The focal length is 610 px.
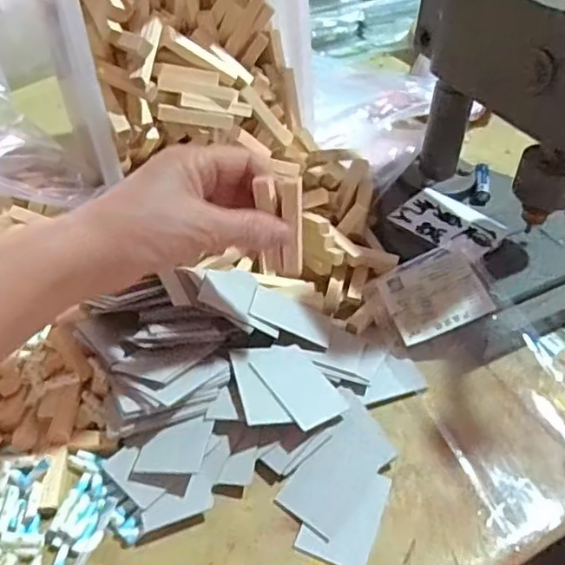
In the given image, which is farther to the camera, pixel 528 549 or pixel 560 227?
pixel 560 227

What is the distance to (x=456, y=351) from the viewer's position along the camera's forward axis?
42.9 cm

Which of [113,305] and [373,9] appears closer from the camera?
[113,305]

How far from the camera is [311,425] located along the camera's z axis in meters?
0.369

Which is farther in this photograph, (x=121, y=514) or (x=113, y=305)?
(x=113, y=305)

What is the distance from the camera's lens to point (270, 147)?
21.22 inches

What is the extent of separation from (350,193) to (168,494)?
0.950ft

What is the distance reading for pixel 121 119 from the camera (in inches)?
17.11

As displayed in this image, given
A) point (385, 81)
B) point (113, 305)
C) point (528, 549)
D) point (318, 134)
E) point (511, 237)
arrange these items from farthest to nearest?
point (385, 81) > point (318, 134) > point (511, 237) > point (113, 305) > point (528, 549)

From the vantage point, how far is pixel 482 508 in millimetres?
360

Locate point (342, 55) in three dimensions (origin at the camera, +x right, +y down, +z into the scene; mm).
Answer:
(82, -311, 829)

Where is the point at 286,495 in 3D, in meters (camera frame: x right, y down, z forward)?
(0.003, 0.126, 0.362)

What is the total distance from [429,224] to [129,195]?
0.262m

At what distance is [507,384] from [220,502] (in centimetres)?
21.0

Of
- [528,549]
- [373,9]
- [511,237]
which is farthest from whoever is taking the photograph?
[373,9]

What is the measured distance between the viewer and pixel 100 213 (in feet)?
1.015

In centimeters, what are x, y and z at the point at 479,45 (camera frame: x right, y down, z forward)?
(14.4, -17.3, 44.2)

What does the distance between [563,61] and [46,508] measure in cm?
41.5

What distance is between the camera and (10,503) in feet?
1.137

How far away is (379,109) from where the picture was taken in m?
0.596

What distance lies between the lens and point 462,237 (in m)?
0.476

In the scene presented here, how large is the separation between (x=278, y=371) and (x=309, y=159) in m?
0.215

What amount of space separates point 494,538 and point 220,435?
16.9 centimetres
